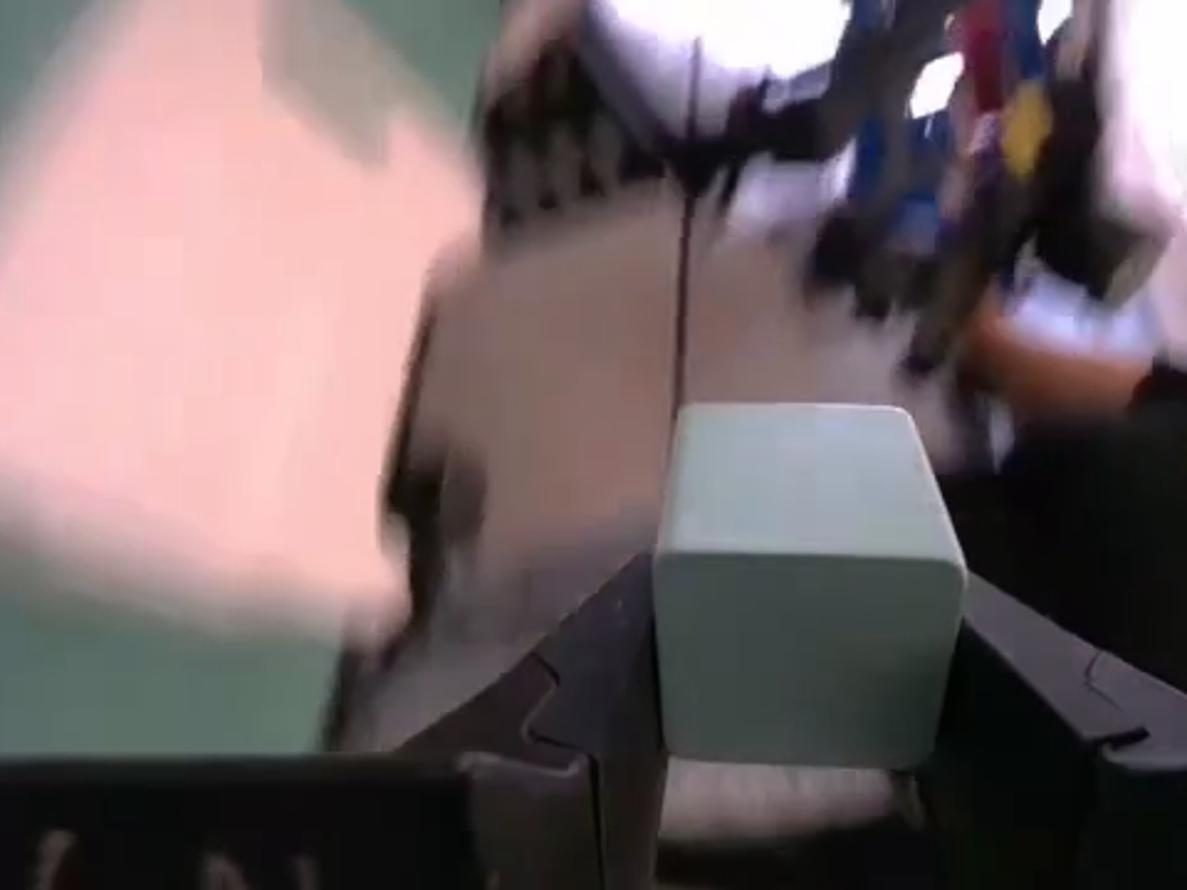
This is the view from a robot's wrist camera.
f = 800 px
The real-world length of the mint green cube comes to approximately 46 mm.
The real width of the mint green cube is roughly 31 mm.
The camera sees the mint green cube at a depth of 81 mm.
